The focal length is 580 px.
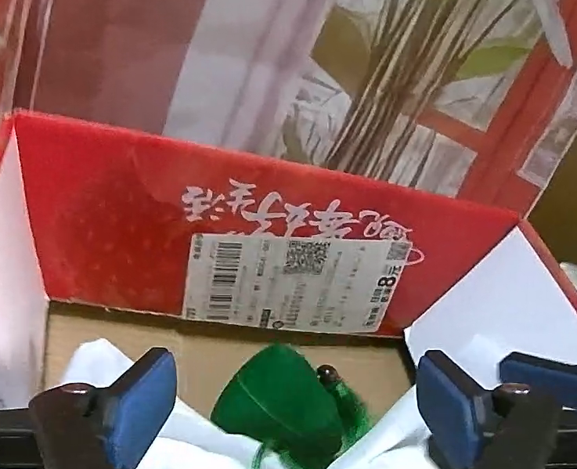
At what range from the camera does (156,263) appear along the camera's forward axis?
294 mm

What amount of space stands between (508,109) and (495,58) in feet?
0.171

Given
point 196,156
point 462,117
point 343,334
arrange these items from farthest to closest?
point 462,117
point 343,334
point 196,156

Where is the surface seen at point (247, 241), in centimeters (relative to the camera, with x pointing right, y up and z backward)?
(-2.1, -0.4, -29.6)

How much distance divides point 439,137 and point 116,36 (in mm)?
272

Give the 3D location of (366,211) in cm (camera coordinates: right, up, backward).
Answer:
(4.0, 1.2, -29.8)

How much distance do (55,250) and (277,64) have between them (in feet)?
0.712

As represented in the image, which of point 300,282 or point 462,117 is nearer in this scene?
point 300,282

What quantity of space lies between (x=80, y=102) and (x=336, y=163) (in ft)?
0.682

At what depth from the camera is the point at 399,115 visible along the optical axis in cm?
45.7

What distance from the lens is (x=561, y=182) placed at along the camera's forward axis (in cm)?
53.5

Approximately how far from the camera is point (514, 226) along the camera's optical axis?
32.8 centimetres

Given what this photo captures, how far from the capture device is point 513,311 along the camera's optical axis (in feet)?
1.010

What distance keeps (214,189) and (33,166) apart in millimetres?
85

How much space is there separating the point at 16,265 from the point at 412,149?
0.342 metres

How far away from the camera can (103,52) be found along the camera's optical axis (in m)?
0.383

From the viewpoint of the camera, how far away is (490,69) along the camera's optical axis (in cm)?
44.4

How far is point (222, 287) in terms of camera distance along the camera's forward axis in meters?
0.311

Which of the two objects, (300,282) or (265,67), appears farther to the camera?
(265,67)

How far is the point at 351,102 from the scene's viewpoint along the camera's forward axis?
443 millimetres

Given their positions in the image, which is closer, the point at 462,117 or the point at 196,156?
the point at 196,156

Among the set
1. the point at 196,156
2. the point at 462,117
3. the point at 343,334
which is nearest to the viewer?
the point at 196,156

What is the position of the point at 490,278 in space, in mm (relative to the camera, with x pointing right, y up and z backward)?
(118, -26, -329)
